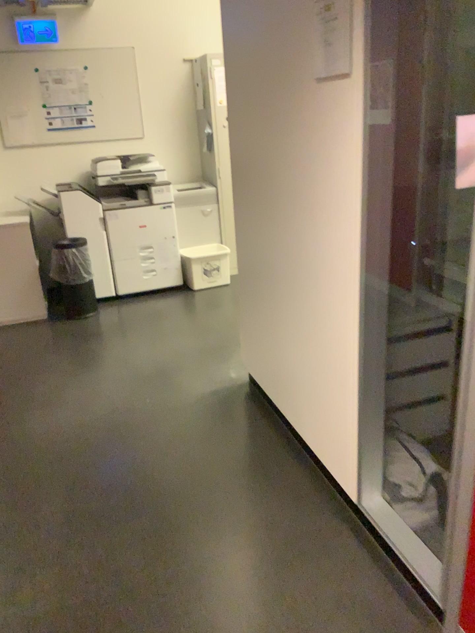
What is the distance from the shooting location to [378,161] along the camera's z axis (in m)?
1.46

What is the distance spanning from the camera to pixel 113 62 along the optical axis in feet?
15.2

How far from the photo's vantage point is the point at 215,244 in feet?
15.8

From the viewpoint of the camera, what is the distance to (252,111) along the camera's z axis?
7.38ft

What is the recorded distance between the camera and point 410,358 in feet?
7.08

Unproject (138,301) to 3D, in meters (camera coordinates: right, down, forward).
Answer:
(-0.82, -0.07, 4.46)

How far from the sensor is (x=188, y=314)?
4.13 meters

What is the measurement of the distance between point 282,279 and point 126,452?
3.51 feet

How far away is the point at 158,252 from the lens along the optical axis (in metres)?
4.52

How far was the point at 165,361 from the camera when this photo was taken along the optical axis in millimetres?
3346

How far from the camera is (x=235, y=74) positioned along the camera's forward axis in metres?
2.31

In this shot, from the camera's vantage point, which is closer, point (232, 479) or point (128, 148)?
point (232, 479)

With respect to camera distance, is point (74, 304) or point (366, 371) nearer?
point (366, 371)

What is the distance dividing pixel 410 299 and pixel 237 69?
1225 millimetres

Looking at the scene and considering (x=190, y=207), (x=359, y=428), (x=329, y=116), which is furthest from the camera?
(x=190, y=207)

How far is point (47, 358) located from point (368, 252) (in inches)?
102

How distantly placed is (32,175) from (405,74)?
333 cm

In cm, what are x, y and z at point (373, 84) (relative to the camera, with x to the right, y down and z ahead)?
(36, -59, 139)

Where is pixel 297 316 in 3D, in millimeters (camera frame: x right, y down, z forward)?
(243, 28, 2123)

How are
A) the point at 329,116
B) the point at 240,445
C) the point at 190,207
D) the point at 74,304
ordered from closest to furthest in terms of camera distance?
the point at 329,116 → the point at 240,445 → the point at 74,304 → the point at 190,207

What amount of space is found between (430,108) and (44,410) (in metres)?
2.53

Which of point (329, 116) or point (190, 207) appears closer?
point (329, 116)

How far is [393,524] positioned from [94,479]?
124 cm
